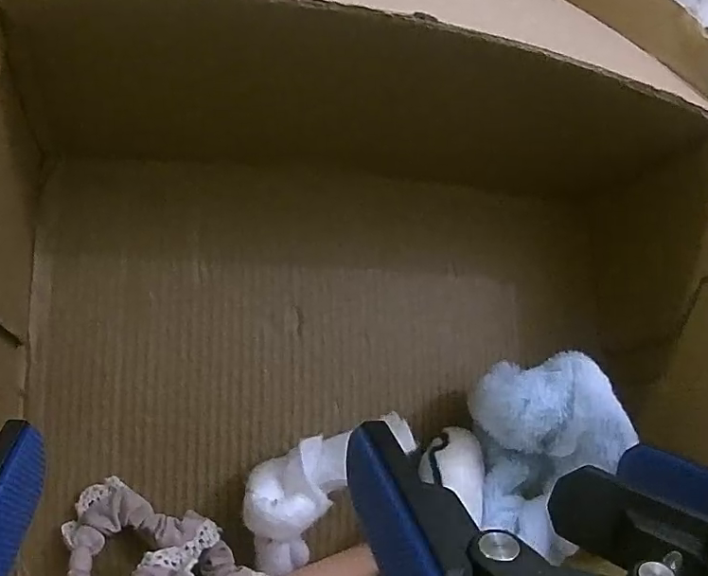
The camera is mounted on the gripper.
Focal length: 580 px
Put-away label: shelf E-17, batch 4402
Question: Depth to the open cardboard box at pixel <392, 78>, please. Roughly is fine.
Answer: Close to 7 inches.

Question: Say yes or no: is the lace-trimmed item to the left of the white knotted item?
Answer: Yes, it is.

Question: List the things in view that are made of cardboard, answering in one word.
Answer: Box

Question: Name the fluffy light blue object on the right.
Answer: A plush toy

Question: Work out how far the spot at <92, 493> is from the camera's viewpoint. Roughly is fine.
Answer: Approximately 7 inches.

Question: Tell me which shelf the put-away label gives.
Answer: Shelf E-17

